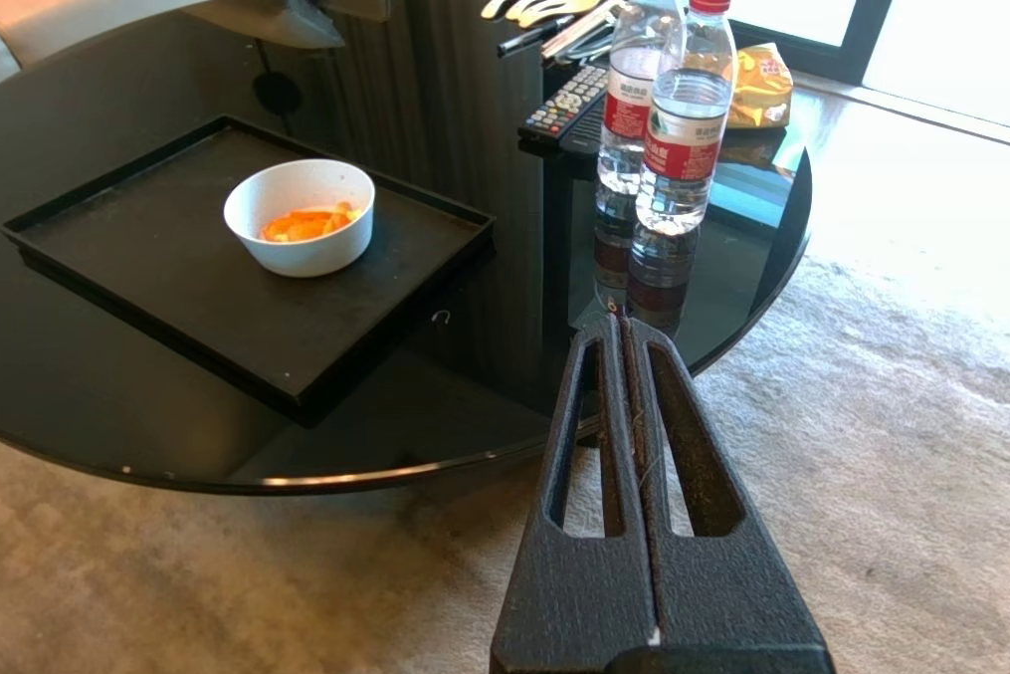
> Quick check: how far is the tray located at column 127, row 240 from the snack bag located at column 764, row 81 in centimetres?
Roughly 65.8 cm in a straight line.
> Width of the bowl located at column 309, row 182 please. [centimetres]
About 12.2 cm across.
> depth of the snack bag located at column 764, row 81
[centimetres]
70.6 cm, roughly.
